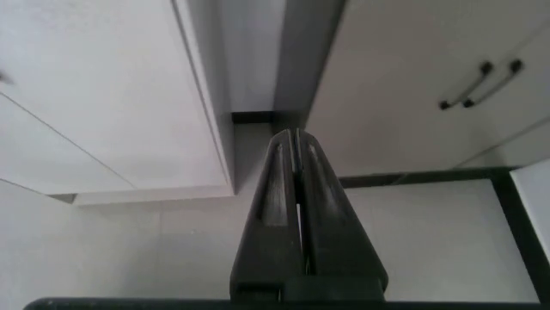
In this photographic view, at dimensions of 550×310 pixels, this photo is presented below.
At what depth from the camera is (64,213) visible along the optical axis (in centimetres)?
97.1

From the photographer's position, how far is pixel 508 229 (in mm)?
1106

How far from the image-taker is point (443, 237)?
1062 millimetres

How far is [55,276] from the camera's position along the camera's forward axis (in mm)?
914

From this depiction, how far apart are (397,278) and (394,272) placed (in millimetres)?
28

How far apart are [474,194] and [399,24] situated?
105.8 cm

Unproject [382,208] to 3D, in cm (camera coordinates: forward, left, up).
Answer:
(106.7, -42.3, -21.2)

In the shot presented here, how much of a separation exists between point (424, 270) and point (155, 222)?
0.989m

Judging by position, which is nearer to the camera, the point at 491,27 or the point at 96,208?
the point at 491,27

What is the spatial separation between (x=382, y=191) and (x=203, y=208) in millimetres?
689

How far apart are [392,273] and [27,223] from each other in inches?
50.61

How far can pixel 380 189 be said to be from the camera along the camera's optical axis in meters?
1.099

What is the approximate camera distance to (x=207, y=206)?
1015mm

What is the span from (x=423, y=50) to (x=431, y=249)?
89.5 cm

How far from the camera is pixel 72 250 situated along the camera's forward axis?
3.089 ft

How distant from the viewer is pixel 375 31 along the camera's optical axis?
36.4cm

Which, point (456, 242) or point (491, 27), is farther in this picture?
point (456, 242)

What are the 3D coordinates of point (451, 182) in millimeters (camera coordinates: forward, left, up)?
(1135, -733, -118)

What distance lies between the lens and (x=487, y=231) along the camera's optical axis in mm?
1095

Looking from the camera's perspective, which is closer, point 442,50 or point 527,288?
point 442,50

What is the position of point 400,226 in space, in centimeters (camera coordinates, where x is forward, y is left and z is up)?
(105.7, -48.8, -27.9)
